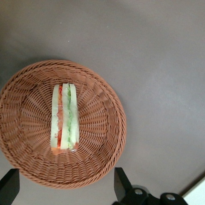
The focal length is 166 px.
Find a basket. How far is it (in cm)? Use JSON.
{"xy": [16, 128], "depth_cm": 40.4}
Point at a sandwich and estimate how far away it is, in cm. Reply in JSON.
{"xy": [65, 118], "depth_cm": 30.9}
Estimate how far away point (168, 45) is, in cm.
35.6
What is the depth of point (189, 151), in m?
0.400
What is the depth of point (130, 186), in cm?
11.3
